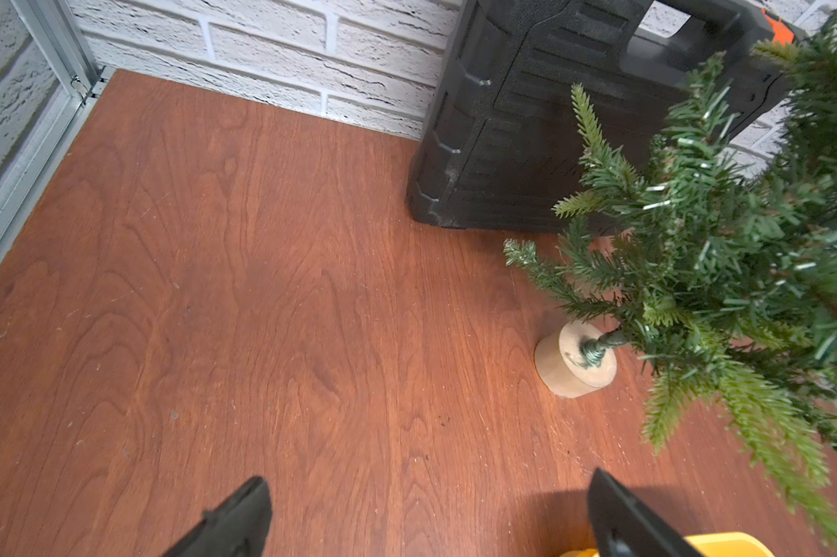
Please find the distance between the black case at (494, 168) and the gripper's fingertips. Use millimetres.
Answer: 321 mm
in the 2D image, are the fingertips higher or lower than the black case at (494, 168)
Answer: lower
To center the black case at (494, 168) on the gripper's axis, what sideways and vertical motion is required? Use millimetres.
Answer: 68 mm right; 48 mm up
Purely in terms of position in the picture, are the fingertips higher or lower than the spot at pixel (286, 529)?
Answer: higher
